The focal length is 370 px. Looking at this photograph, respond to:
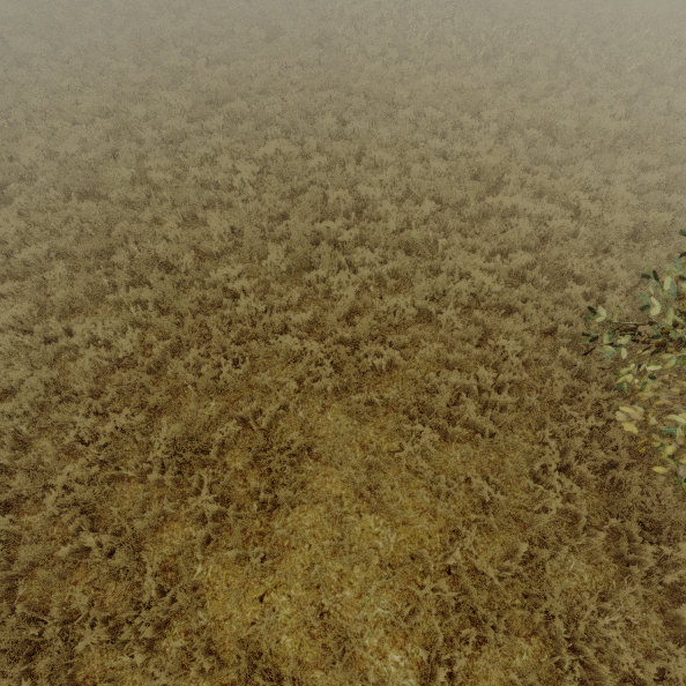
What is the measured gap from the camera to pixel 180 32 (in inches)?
646

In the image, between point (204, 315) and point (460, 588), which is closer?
point (460, 588)

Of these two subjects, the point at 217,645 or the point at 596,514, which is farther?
the point at 596,514

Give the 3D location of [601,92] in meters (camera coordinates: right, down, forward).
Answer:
(8.64, -8.36, 12.56)

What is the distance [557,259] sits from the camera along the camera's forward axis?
25.2 ft

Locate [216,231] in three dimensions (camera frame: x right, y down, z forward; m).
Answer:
(-2.88, -2.54, 8.49)

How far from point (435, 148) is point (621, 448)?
909 cm

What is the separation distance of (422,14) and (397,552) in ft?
71.7

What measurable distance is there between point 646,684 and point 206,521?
5.68 metres

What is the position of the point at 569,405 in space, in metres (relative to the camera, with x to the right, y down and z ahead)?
(3.83, 1.06, 6.20)

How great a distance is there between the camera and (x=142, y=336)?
731 centimetres

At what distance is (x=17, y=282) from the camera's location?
7.65 meters

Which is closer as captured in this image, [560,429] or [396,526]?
[396,526]

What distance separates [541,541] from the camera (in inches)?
200

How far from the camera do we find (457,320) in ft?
23.7

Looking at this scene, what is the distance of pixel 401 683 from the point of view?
424 centimetres

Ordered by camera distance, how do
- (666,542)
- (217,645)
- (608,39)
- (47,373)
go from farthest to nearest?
1. (608,39)
2. (47,373)
3. (666,542)
4. (217,645)

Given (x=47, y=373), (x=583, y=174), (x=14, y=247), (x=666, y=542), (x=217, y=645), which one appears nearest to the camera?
(x=217, y=645)

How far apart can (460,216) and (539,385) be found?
197 inches

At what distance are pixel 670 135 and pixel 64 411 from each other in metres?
16.6

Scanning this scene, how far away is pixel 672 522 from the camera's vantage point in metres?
4.88

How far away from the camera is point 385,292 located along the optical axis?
7846 mm

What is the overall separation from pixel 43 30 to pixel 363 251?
2030cm
